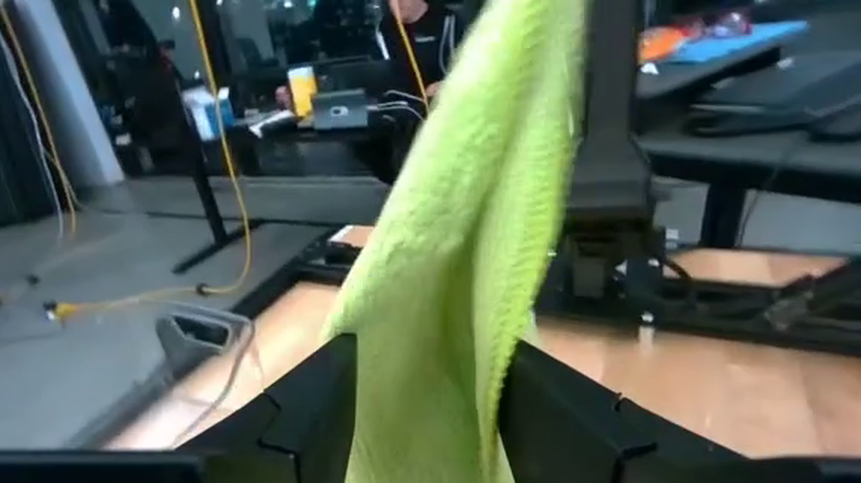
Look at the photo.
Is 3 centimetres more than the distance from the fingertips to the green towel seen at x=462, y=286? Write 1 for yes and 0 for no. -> 1
